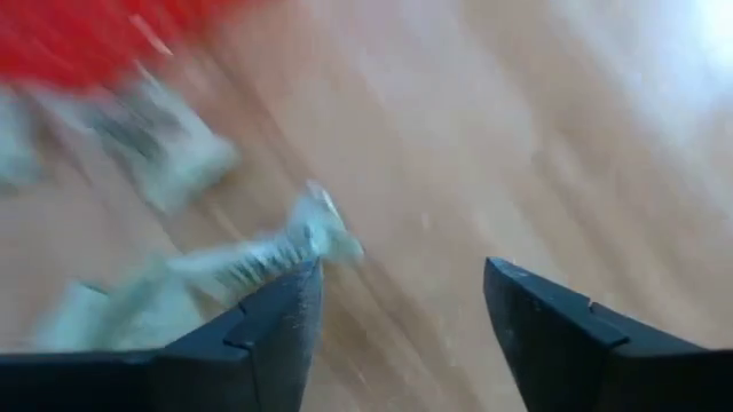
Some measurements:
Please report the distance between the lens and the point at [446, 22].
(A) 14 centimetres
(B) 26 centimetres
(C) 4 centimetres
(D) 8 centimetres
(A) 14 centimetres
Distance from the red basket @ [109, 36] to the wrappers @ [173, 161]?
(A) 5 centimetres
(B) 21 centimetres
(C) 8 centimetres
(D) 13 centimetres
(A) 5 centimetres
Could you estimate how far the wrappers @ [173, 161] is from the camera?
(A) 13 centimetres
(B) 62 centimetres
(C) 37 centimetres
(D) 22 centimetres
(A) 13 centimetres
